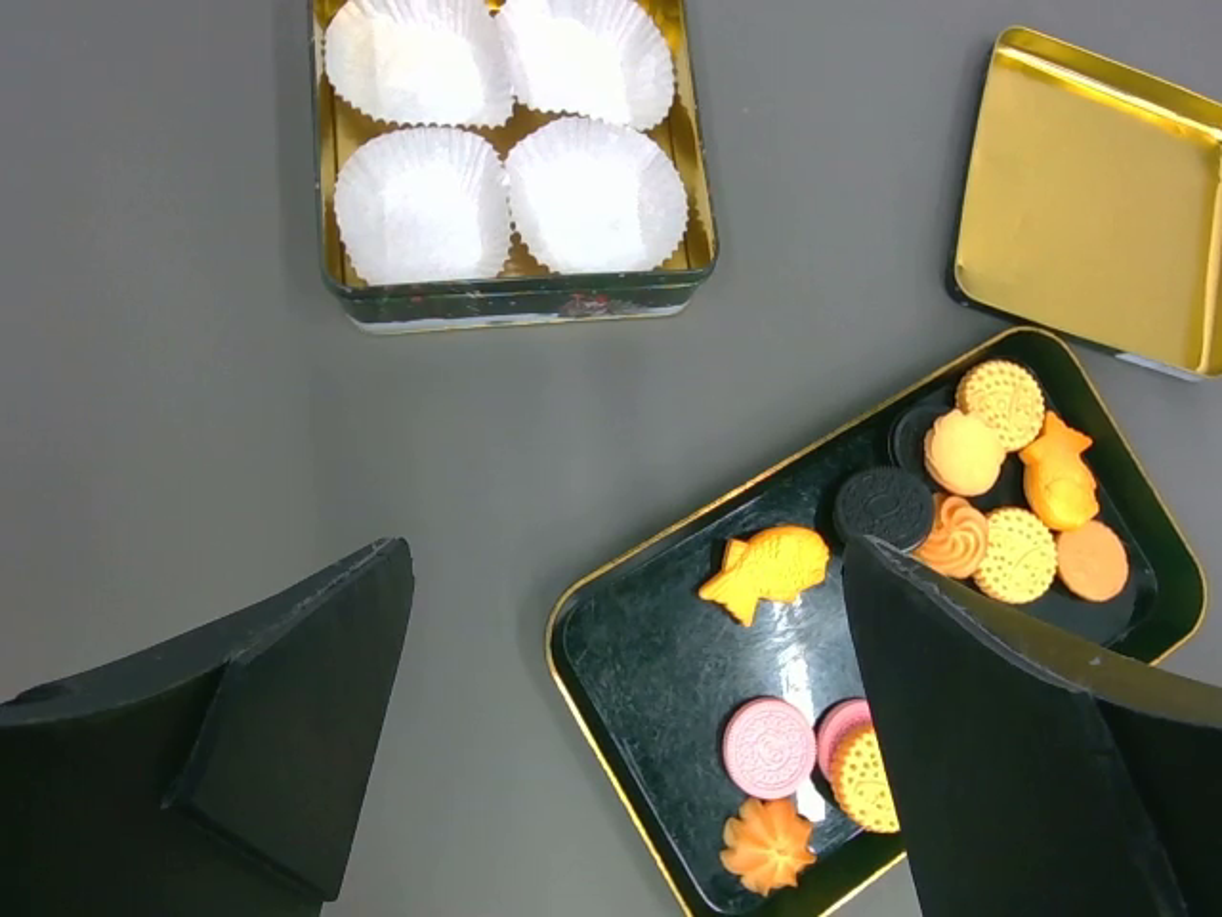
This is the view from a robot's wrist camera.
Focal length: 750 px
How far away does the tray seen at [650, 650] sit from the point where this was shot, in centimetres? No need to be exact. Roughly 35 cm from the viewpoint.
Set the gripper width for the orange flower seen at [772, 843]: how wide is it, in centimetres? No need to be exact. Close to 4 cm.
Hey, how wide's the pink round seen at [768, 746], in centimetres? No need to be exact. 4 cm
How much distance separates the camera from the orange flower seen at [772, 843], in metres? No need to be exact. 0.33 m.
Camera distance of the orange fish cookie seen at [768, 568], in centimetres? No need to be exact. Its depth is about 35 cm.
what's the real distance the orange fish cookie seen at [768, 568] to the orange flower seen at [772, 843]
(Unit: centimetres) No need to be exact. 12 cm or so.
